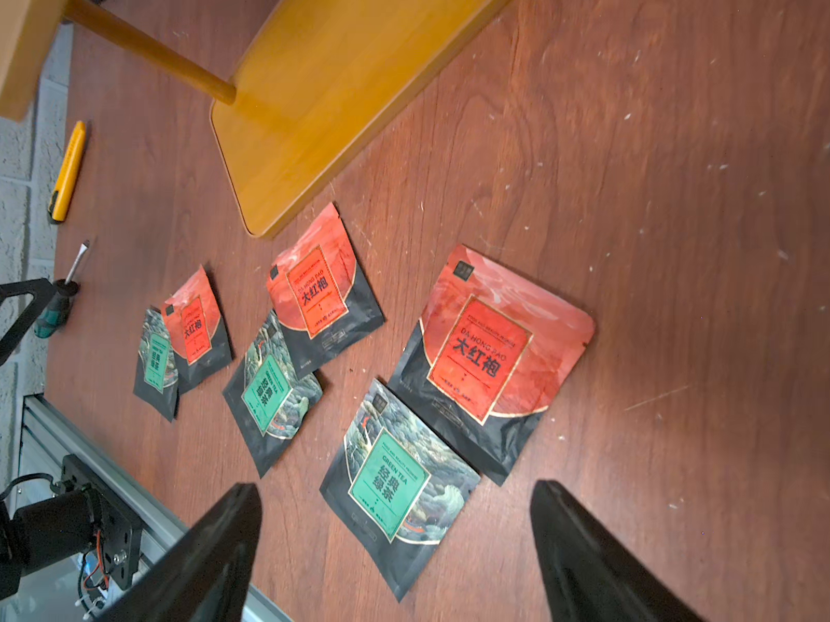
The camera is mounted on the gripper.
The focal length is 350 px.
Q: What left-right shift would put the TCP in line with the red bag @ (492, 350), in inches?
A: 1.9 inches to the right.
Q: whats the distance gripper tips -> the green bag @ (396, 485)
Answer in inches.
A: My estimate: 4.9 inches.
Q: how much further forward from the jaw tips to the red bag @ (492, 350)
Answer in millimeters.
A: It's 90 millimeters.
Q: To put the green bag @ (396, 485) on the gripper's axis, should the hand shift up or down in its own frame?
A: You'd move down.
